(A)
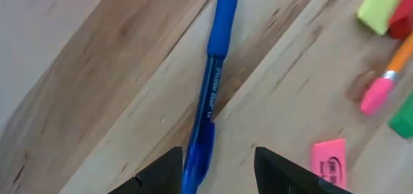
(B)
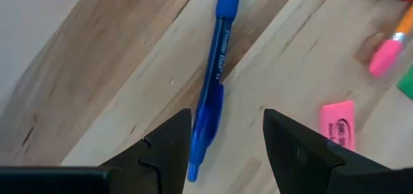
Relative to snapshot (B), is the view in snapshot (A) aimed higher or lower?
higher
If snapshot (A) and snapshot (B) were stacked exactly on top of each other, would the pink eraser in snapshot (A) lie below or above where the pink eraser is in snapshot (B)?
below
